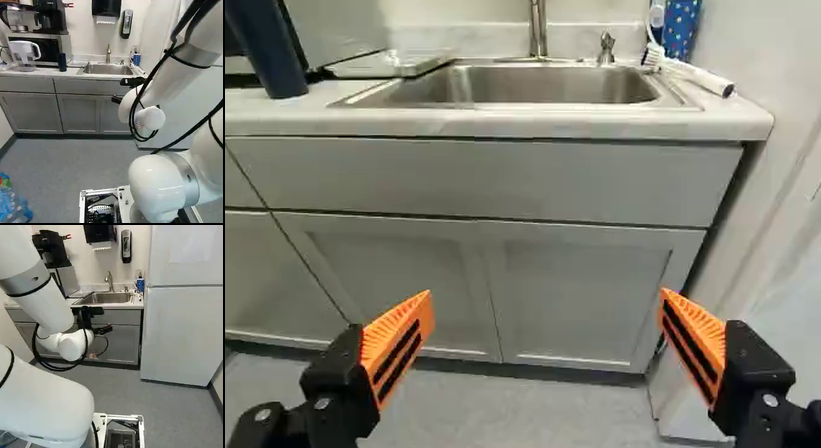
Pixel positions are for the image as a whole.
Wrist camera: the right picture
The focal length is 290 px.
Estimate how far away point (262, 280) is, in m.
0.72
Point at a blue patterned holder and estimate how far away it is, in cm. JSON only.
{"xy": [678, 27], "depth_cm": 72.0}
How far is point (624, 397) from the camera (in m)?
0.89
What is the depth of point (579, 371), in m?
0.95
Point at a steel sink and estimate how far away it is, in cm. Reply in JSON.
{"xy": [532, 85], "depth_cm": 84.0}
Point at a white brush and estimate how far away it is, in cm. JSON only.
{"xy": [701, 76], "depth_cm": 55.7}
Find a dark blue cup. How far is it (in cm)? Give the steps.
Location: (263, 46)
Opposite edges: (245, 53), (288, 33)
Size in the image = √((288 - 245)² + (53 - 33)²) = 47 px
True size ≈ 8.5 cm
Distance from the camera = focal length × true size / size in the image = 290 × 8.5 / 47 = 52.4 cm
